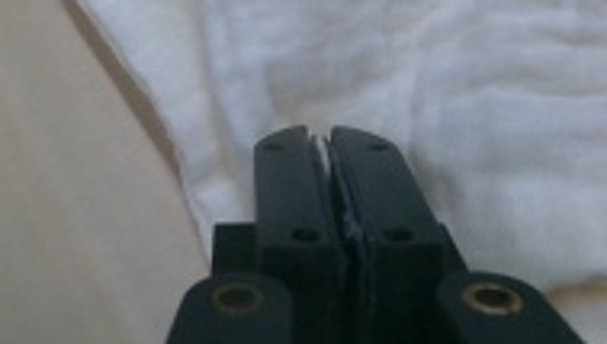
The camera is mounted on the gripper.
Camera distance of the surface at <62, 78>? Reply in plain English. Looking through the camera, the surface at <62, 78> is about 13.7 cm away.
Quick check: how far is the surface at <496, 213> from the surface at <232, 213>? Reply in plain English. The vector from the surface at <496, 213> to the surface at <232, 213> has a length of 3.6 cm.
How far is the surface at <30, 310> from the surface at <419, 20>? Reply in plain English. The direct distance between the surface at <30, 310> and the surface at <419, 20> works out to 8.1 cm.
